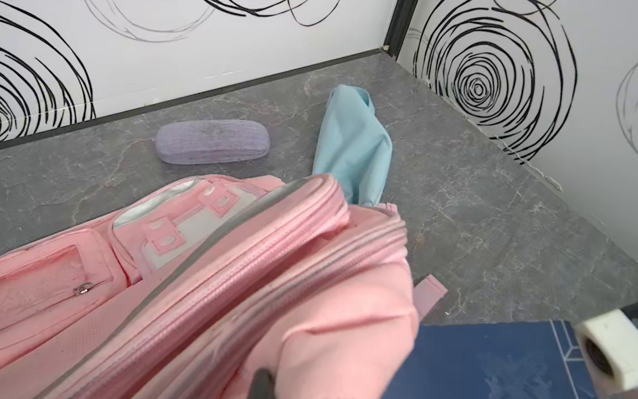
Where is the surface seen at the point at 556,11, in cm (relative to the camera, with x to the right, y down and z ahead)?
(35.2, -26.5, 57.9)

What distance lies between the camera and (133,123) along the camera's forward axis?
53.7cm

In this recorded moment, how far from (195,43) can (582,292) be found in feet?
2.07

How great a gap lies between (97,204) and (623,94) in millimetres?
718

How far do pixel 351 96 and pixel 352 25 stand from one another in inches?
11.42

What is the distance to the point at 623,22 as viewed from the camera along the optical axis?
52.2cm

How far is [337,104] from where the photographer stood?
1.740 feet

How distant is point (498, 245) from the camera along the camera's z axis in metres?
0.53

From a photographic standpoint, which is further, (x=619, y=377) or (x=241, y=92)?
(x=241, y=92)

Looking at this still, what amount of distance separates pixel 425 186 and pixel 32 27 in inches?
22.74

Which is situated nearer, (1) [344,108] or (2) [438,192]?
(1) [344,108]

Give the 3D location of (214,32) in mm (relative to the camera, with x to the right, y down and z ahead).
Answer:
(-174, -259, 583)

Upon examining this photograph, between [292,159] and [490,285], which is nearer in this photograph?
[490,285]

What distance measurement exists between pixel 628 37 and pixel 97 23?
0.72m

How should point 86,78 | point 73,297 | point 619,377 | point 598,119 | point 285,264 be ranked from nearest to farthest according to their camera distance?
point 285,264
point 619,377
point 73,297
point 86,78
point 598,119

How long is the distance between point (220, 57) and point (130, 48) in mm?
149

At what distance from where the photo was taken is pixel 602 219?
2.050 ft

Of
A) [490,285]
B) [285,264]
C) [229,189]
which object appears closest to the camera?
[285,264]

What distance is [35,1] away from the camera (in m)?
0.42

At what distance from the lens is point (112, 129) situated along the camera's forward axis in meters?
0.52

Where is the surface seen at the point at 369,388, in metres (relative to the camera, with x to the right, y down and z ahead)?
(0.010, 0.038, 0.085)

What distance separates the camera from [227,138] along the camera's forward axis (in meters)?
0.50

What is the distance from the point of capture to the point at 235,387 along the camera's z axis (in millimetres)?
108
